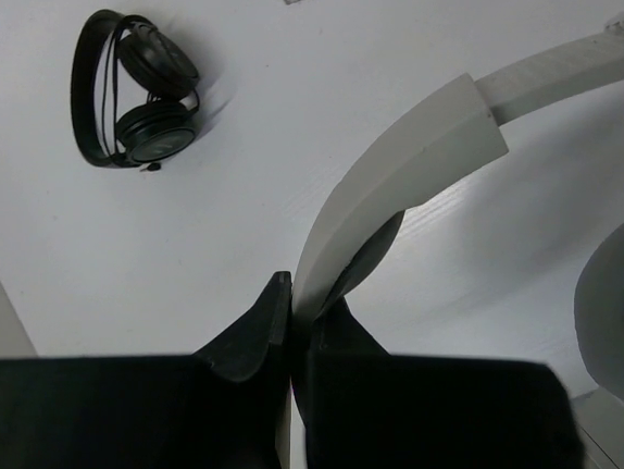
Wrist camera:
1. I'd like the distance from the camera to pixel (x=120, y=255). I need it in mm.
486
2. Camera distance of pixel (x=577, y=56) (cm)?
7.8
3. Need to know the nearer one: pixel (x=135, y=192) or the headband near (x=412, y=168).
headband near (x=412, y=168)
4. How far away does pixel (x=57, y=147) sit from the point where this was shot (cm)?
51.0
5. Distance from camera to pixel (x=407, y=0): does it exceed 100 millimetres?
yes
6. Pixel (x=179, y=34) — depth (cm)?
41.7
